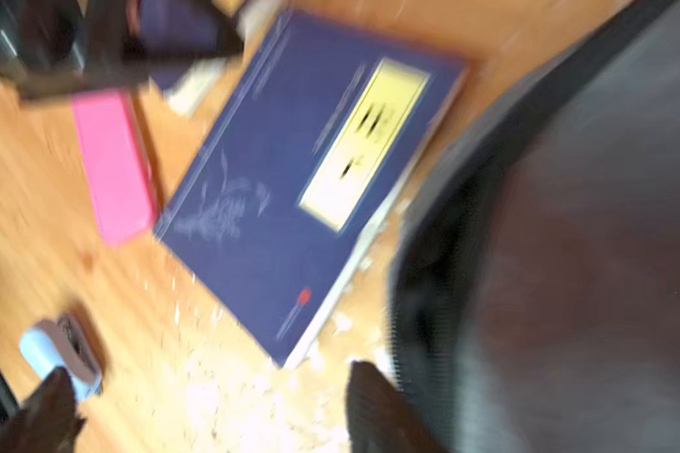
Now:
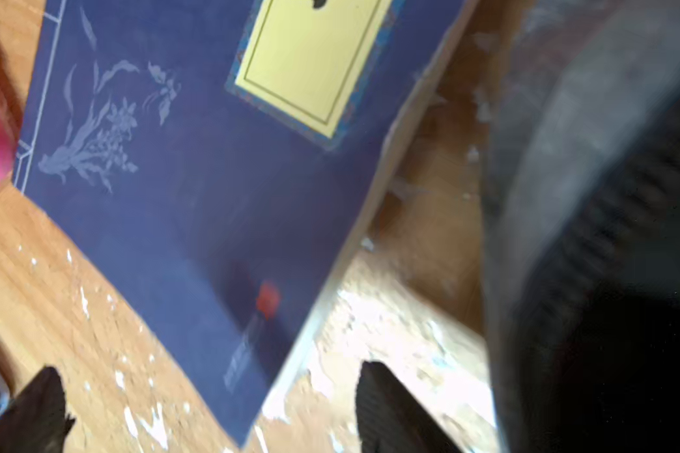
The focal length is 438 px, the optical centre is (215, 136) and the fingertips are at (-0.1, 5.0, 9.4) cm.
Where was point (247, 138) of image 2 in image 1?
[300, 229]
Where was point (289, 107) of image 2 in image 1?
[322, 217]
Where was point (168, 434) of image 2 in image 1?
[218, 400]
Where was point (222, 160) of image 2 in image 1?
[288, 234]
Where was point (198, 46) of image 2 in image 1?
[282, 184]
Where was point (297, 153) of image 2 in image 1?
[323, 237]
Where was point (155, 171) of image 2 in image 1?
[250, 237]
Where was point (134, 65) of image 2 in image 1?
[248, 185]
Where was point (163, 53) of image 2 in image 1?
[264, 183]
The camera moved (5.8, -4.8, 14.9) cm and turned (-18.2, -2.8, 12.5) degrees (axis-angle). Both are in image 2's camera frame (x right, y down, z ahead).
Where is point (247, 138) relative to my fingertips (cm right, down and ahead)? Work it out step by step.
Match in image 1: (300, 229)
Lens distortion: small
Corrected for the turn = (300, 229) rotated by (18.2, 2.8, -12.5) degrees = (325, 67)
Shift in x = 325 - 247 = 78 px
Pixels from centre = 325 - 215 = 110 px
Depth = (focal length * move right - pixels from centre * move ahead) / shift = (438 * 5.8 - 110 * 14.9) / 78 = (2540.4 - 1639) / 78 = 901.4 / 78 = 11.6 cm
Right of the camera = (x - centre x) * depth / focal length = (247 - 215) * 11.6 / 438 = 0.8 cm
Down from the camera = (y - centre y) * depth / focal length = (138 - 136) * 11.6 / 438 = 0.1 cm
From the fingertips = (right, down, depth) - fingertips = (0.8, 0.1, 11.6) - (-0.1, 5.0, 9.4) = (0.9, -4.9, 2.2) cm
Would closing now pinch that exact spot? no
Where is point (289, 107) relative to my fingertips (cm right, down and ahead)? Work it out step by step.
Match in image 1: (322, 217)
Lens distortion: small, but non-square pixels can throw off triangulation
Depth ≈ 10.5 cm
Right of the camera = (x - centre x) * depth / focal length = (289 - 215) * 10.5 / 438 = 1.8 cm
Down from the camera = (y - centre y) * depth / focal length = (107 - 136) * 10.5 / 438 = -0.7 cm
From the fingertips = (right, down, depth) - fingertips = (1.8, -0.7, 10.5) - (-0.1, 5.0, 9.4) = (1.9, -5.7, 1.1) cm
Would closing now pinch that exact spot? no
